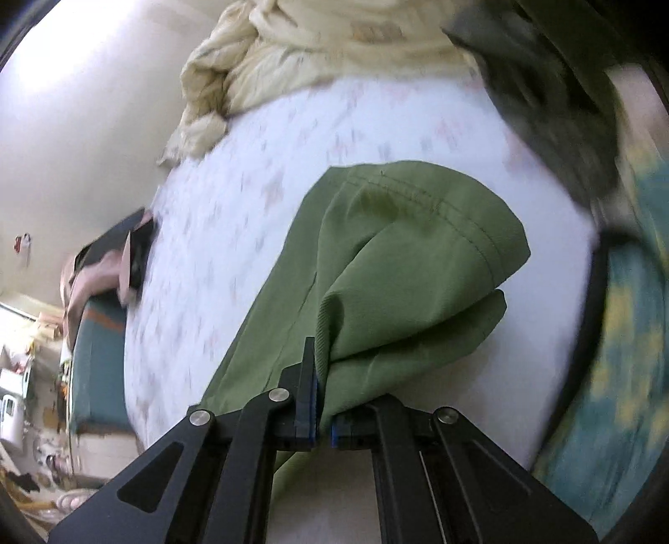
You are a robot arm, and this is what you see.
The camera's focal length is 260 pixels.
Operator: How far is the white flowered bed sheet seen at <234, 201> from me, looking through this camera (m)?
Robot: 0.408 metres
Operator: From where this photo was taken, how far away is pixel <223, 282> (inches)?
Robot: 14.1 inches
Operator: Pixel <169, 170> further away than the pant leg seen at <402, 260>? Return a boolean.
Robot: True
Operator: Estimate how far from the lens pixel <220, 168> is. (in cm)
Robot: 53.3 centimetres
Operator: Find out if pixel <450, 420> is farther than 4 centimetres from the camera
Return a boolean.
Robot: True
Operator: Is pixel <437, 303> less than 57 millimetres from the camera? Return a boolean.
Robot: False
